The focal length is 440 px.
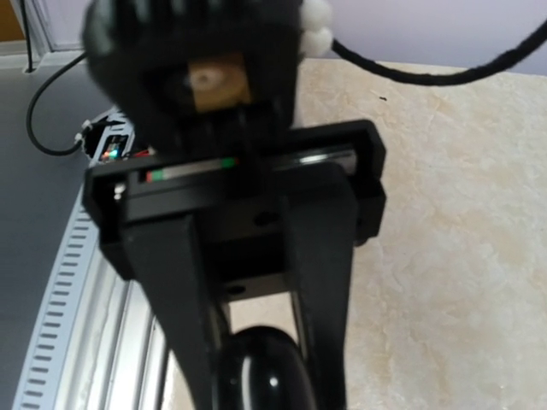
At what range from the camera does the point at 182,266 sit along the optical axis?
0.375ft

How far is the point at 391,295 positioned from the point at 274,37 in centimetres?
36.3

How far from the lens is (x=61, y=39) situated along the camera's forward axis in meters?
0.646

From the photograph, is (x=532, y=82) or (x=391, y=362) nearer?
(x=391, y=362)

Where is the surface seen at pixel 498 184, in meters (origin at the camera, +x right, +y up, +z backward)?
(0.267, 0.025, -0.473)

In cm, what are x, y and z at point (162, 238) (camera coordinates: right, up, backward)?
(-2.9, -0.9, -11.6)

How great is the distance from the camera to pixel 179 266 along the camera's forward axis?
4.51 inches

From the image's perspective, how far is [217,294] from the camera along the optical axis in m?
0.137

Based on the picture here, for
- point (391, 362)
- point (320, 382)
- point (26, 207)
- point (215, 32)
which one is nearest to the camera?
point (215, 32)

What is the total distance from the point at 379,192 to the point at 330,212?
34 mm

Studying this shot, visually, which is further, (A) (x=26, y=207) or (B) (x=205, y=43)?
(A) (x=26, y=207)

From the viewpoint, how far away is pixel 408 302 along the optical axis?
0.388m

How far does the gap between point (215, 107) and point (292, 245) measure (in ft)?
0.153

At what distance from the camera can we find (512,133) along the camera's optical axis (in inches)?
20.73

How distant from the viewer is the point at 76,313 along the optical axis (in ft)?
1.244

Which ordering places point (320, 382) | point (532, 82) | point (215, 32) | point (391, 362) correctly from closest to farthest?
point (215, 32) < point (320, 382) < point (391, 362) < point (532, 82)

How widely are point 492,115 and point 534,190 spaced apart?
5.22 inches

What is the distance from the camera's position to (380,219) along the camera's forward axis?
6.09 inches

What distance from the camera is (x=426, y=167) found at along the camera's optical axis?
48.8 centimetres

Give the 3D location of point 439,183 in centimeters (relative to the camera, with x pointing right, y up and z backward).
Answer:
(19.3, 2.5, -47.4)

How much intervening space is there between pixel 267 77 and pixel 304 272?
5.5 cm

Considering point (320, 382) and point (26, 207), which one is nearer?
point (320, 382)

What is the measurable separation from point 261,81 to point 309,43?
0.113ft
